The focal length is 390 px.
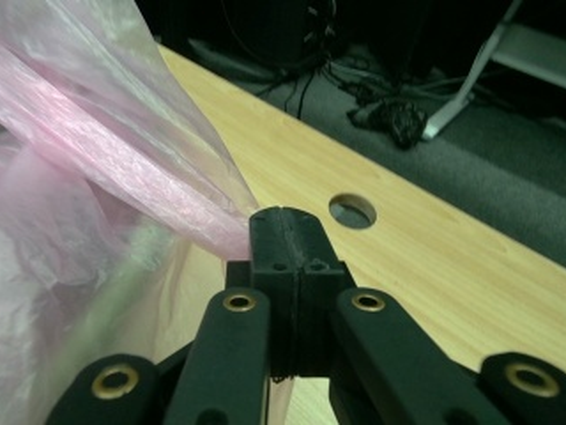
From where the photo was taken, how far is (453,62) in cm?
187.6

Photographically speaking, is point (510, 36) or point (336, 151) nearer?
point (336, 151)

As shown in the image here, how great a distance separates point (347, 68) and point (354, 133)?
1.660 feet

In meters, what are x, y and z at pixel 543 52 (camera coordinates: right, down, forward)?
(1.006, -0.622, 1.577)

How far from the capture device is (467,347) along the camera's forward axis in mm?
320

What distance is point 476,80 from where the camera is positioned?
1.716 m

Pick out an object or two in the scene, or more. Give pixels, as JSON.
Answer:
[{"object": "bag", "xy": [96, 124]}]

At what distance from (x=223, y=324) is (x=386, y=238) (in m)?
0.336

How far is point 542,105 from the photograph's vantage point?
184.8cm

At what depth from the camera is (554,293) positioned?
373 millimetres

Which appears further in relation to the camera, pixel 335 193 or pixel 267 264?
pixel 335 193

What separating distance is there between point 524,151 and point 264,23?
1.202 m

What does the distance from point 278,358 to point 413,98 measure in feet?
6.303

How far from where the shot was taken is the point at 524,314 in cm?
35.2

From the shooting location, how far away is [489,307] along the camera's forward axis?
1.150ft

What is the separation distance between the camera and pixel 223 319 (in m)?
0.067

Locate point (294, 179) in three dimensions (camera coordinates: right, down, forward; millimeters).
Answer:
(11, -35, 416)

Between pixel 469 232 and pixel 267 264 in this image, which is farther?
pixel 469 232
